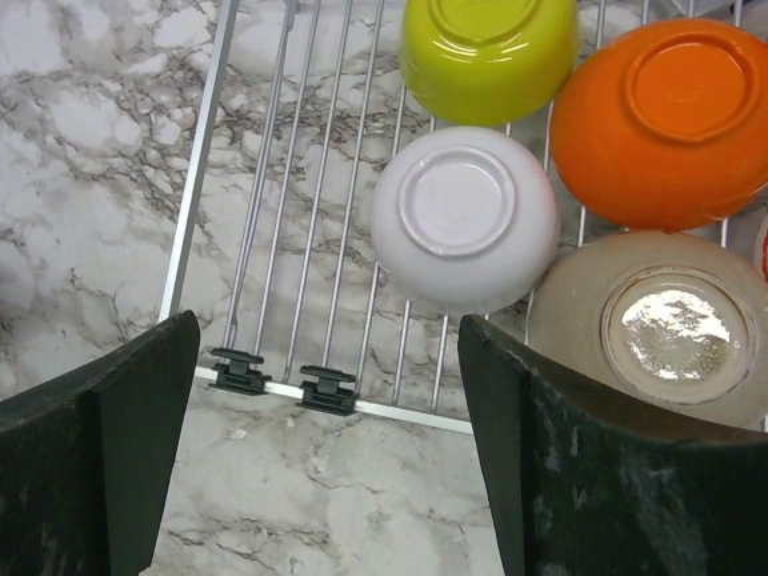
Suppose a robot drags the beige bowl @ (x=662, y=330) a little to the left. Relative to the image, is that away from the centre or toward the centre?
Toward the centre.
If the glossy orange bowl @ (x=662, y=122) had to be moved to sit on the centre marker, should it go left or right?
Left.
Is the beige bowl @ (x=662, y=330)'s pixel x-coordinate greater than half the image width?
Yes.
